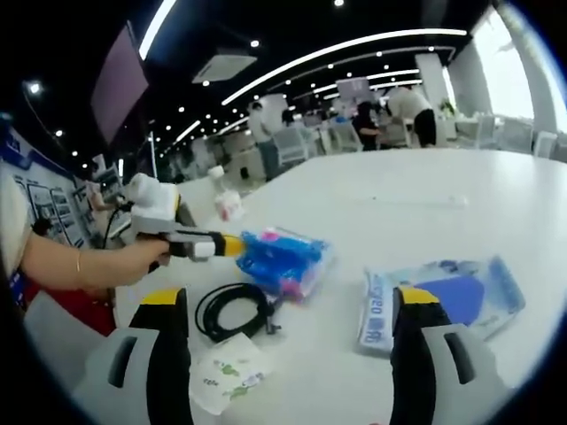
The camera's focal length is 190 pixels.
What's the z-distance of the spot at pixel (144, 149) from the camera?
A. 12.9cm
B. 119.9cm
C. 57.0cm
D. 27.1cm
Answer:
C
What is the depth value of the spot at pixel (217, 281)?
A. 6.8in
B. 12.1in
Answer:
B
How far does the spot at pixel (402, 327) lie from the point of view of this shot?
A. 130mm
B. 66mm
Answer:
B
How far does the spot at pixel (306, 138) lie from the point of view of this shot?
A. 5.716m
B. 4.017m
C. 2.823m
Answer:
C
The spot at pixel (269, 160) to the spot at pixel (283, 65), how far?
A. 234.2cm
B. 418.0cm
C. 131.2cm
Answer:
A
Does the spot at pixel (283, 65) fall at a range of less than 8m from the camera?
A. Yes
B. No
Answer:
A
